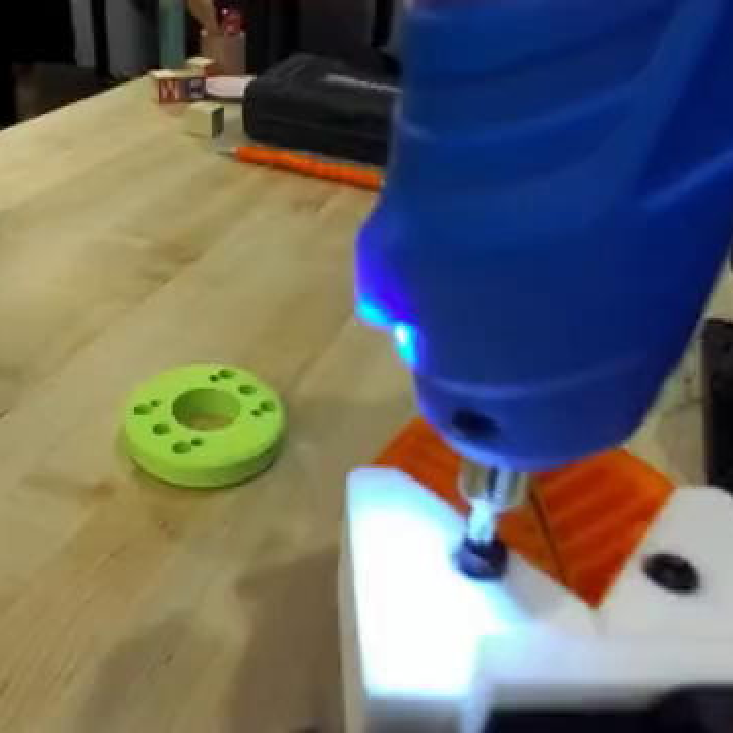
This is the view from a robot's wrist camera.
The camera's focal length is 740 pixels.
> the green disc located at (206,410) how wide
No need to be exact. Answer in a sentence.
The breadth of the green disc located at (206,410) is about 86 millimeters.
